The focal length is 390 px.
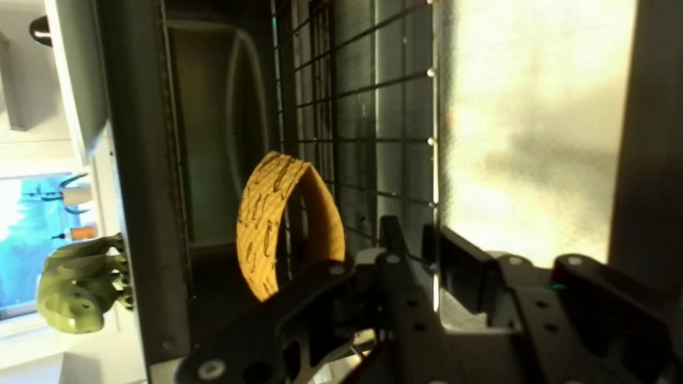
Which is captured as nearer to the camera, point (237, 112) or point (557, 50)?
point (557, 50)

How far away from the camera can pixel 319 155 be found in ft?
1.27

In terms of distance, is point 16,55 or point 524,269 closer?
point 524,269

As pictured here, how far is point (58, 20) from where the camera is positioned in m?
0.21

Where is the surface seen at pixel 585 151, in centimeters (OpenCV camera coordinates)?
(12.1, -2.2, 19.6)

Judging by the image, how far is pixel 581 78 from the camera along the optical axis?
19.3cm

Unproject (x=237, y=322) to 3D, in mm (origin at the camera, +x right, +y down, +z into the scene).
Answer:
(-26, 32, 96)

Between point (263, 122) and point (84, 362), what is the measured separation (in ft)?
8.71

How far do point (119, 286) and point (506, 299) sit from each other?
0.29 metres

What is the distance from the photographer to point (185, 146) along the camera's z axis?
43.2 centimetres

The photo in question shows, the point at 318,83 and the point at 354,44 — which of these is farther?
the point at 318,83

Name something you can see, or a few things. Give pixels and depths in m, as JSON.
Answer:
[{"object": "rack", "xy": [363, 140], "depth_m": 0.330}]

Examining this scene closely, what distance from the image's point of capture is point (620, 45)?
177 mm

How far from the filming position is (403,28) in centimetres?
27.1

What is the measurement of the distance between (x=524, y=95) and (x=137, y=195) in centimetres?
22.2

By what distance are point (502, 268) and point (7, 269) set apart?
8.026ft

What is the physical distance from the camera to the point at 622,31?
0.18 meters

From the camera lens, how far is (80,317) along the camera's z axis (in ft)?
0.81
